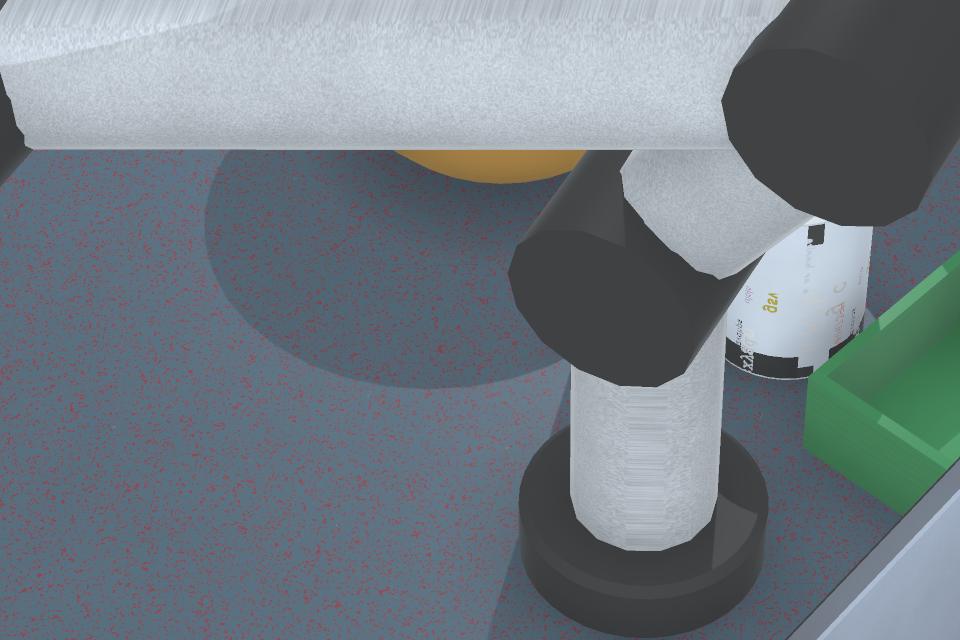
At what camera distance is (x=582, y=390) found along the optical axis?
59.28 inches

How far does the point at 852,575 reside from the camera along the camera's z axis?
985mm

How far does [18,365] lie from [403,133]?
0.374 meters

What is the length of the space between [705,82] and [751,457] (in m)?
0.316

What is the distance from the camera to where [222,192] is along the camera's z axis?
1756 mm

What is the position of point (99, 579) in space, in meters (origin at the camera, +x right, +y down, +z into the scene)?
(-0.167, 0.114, 1.596)

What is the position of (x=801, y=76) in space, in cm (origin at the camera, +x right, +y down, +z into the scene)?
(11.4, -8.6, 128.9)

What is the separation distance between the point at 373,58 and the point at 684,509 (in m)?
0.287

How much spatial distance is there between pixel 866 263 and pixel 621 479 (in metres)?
0.186

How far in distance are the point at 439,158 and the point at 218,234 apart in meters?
0.118

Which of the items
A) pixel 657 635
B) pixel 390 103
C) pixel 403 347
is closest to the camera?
pixel 390 103

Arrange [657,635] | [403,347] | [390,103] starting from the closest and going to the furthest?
[390,103]
[657,635]
[403,347]

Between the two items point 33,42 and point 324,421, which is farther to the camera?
point 324,421

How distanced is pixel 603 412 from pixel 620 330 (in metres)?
0.073

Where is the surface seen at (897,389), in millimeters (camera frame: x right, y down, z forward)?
(190, 32, 1661)

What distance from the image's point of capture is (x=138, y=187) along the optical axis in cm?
175.9

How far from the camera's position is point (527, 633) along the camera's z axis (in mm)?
1573

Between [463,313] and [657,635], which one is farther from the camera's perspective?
[463,313]

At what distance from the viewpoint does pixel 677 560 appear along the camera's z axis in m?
1.554

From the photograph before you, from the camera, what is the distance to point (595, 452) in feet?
4.998

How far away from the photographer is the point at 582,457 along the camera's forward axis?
1537mm

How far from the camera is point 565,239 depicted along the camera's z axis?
1415mm
